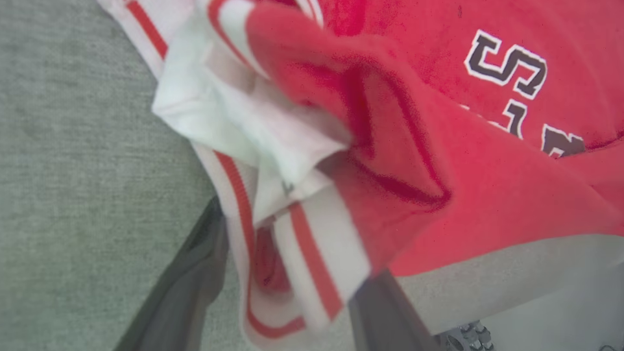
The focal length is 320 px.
What is the depth value of the point at (19, 341) in inches? Answer in JSON.
Answer: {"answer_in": 3.4}
How far does the camera sit from the point at (50, 301) in inches? Answer in JSON.
Answer: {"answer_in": 3.5}
What is the depth value of the point at (478, 93) in inches? Answer in JSON.
Answer: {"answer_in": 6.7}
